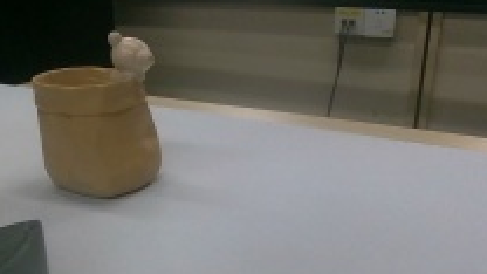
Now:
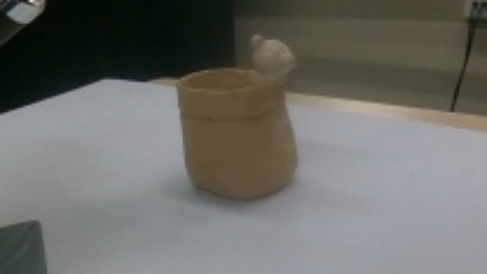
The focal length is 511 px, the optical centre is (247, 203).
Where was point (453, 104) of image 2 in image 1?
[328, 113]
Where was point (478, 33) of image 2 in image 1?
[347, 49]
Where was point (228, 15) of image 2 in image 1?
[108, 22]
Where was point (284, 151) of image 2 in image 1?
[146, 148]
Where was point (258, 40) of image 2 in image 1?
[116, 38]
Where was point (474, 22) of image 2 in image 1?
[343, 38]
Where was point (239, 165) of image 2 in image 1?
[100, 161]
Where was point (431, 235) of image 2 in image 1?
[285, 223]
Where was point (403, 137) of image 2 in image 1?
[268, 136]
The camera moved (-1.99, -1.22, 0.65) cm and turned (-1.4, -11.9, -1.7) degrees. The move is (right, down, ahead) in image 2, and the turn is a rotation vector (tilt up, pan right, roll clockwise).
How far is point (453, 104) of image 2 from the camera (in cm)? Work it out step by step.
In image 1: (328, 113)
Lens distortion: small
Without the rotation = (328, 113) rotated by (1.4, 11.9, 1.7) degrees = (446, 99)
Shift in x = 446 - 453 = -7 px, too small to triangulate
Estimated depth ≈ 152.8 cm
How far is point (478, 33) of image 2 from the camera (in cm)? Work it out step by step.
In image 1: (347, 49)
Lens distortion: small
Without the rotation = (347, 49) rotated by (1.4, 11.9, 1.7) degrees = (470, 29)
Shift in x = 470 - 478 = -8 px, too small to triangulate
Estimated depth ≈ 140.2 cm
